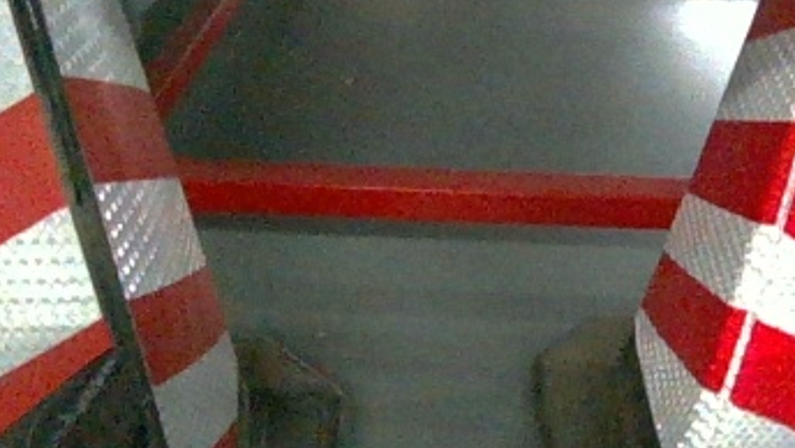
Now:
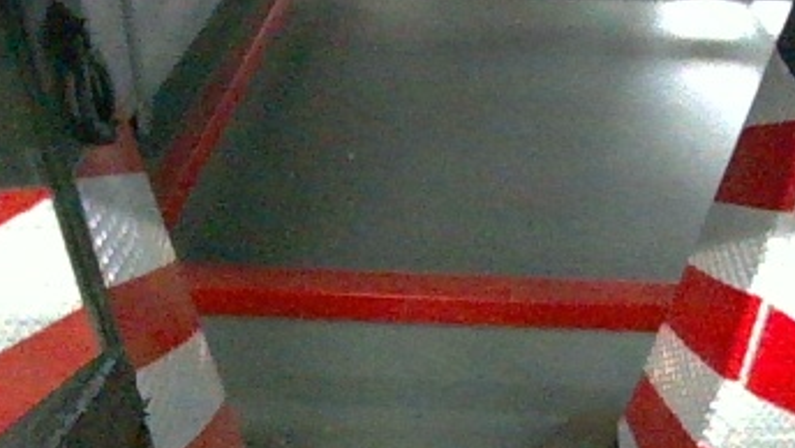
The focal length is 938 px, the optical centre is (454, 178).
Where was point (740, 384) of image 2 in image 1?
[778, 228]
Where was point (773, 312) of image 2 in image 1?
out of view
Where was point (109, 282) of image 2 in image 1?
[64, 71]
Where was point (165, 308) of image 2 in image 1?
[133, 130]
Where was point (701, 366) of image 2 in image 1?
[731, 218]
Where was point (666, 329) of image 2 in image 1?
[688, 198]
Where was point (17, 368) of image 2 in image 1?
out of view
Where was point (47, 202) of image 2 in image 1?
out of view
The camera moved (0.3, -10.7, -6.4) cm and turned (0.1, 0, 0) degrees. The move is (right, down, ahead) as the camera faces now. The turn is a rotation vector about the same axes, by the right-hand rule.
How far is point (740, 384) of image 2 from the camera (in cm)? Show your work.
Same point in image 1: (778, 228)
Lens distortion: small
With the camera's turn undone = (778, 228) rotated by (-0.1, 0, 0) degrees = (778, 230)
Shift in y = 230 - 384 = -154 px
Pixels from centre = 230 - 178 = 52 px
Depth = (focal length * move down - pixels from centre * move ahead) / shift = (938 * (-10.7) - 52 * (-6.4)) / (-154) = (-10036.6 - (-332.8)) / (-154) = -9703.8 / (-154) = 63.0 cm
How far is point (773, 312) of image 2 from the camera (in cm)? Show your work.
Same point in image 1: out of view, so can't triangulate
Depth by eye: about 59.9 cm
